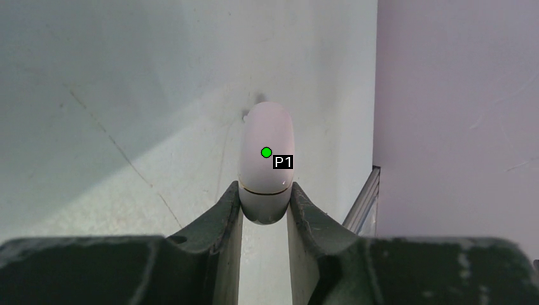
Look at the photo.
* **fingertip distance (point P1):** 4.7 cm.
